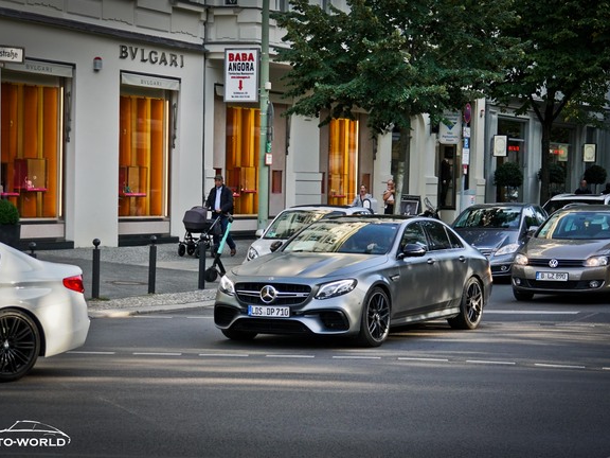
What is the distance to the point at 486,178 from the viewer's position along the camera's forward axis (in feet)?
160

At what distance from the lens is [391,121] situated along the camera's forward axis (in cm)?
2911

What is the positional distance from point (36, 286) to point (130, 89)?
1894 centimetres

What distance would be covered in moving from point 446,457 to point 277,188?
27133 mm

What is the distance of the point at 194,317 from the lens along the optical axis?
1789 cm

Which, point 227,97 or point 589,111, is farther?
point 589,111

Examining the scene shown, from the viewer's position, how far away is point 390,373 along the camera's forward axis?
39.4 ft

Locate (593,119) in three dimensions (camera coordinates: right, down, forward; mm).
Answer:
(10003, -3799, 44685)

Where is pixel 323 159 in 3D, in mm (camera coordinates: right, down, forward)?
(537, -2008, 37372)

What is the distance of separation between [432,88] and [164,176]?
7266mm

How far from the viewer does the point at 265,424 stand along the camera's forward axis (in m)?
9.15

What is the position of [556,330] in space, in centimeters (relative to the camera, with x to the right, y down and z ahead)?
(325, 131, 1665)

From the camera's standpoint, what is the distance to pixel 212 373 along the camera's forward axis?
11.7m

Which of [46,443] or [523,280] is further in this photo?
[523,280]

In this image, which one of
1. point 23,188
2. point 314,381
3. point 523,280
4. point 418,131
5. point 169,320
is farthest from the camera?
point 418,131

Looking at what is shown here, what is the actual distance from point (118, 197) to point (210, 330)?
13656mm

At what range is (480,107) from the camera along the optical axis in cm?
4749

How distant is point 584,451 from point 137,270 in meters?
16.5

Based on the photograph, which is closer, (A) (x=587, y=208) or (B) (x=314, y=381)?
(B) (x=314, y=381)

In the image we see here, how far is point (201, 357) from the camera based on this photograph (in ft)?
42.5

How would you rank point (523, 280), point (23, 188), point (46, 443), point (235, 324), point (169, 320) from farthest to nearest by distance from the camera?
point (23, 188)
point (523, 280)
point (169, 320)
point (235, 324)
point (46, 443)

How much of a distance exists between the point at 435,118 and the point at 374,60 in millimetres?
2234

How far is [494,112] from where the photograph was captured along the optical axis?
49.0 metres
